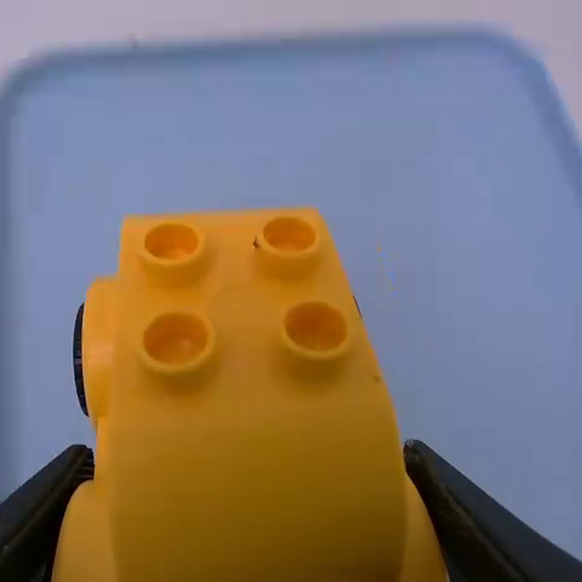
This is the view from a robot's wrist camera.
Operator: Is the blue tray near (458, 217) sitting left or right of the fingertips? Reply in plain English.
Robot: To bring the tool in line with the blue tray near (458, 217), nudge it right.
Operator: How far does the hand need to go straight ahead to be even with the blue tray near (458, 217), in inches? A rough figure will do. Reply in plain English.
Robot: Looking down the gripper's axis, the fingertips are behind the blue tray near (458, 217) by 6 in.
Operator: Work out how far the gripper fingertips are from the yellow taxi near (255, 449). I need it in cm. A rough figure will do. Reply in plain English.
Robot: From the end effector fingertips to the yellow taxi near (255, 449) it is 3 cm.
